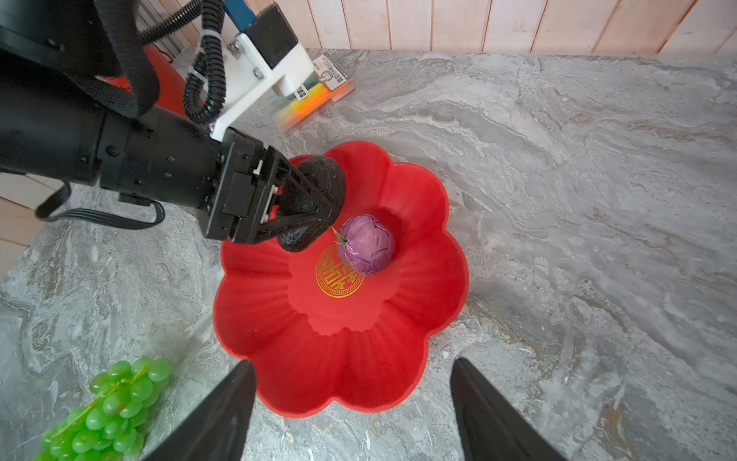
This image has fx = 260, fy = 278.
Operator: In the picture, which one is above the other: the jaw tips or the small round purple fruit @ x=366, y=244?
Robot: In the picture, the small round purple fruit @ x=366, y=244 is above the jaw tips.
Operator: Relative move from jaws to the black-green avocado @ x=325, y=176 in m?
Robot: Approximately 0.028 meters to the left, 0.023 meters up and 0.164 meters forward.
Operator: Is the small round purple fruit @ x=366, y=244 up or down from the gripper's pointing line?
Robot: In the gripper's own frame, the vertical direction toward the small round purple fruit @ x=366, y=244 is down.
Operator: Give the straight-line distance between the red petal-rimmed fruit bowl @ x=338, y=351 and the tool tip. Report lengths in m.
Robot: About 0.170 meters straight-line.
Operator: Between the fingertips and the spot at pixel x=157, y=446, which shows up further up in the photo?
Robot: In the photo, the fingertips appear further up.
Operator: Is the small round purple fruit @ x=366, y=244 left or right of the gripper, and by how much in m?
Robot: About 0.009 meters to the right, I think.
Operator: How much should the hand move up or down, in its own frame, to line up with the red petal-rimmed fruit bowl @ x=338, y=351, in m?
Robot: The TCP, moving up or down in gripper coordinates to center on the red petal-rimmed fruit bowl @ x=338, y=351, needs to go 0.126 meters down.
